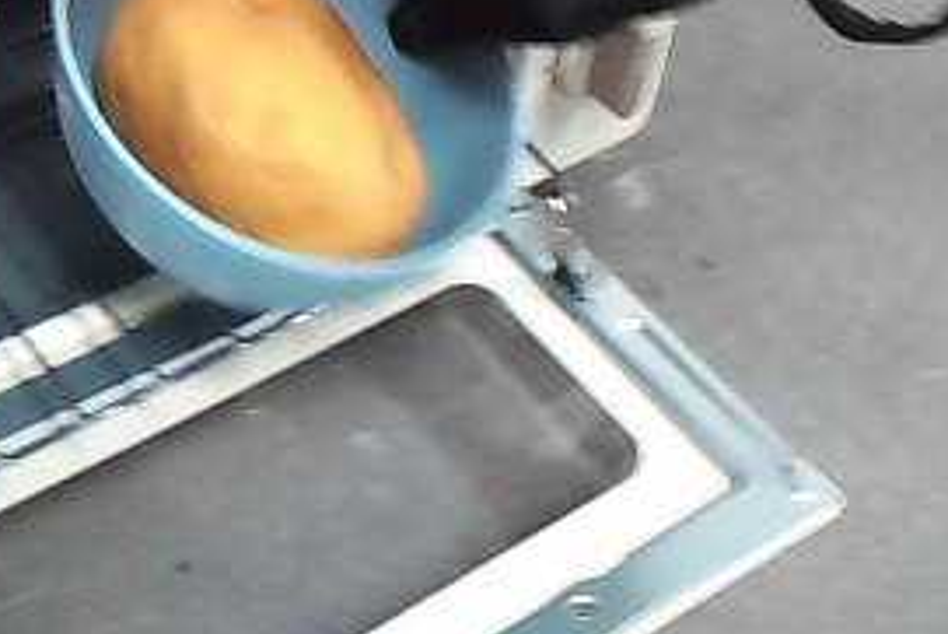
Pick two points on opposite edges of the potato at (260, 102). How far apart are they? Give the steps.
True span ≈ 9.3 cm
Edge pixels: (124, 0), (418, 221)
Span in the image = √((418 - 124)² + (221 - 0)²) = 368 px
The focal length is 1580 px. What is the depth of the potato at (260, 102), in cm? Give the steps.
Depth = focal length · true span / span in the image = 1580 · 9.3 / 368 = 39.9 cm
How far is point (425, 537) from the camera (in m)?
0.479
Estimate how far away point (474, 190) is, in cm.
42.4
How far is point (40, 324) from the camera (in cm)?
45.1
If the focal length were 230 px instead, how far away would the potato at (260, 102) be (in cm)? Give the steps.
Depth = focal length · true span / span in the image = 230 · 9.3 / 368 = 5.8 cm
